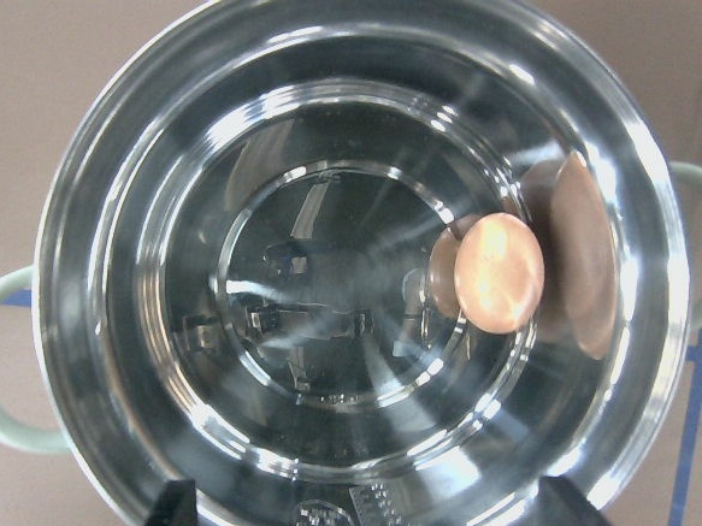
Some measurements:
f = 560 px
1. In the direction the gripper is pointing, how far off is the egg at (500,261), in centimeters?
Roughly 11.1cm ahead of the tips.
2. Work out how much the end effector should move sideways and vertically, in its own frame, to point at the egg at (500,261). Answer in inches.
It's 2.9in to the right and 2.4in up.
